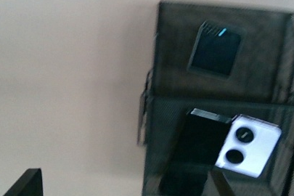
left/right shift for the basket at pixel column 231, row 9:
right 17 cm
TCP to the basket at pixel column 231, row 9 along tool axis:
37 cm
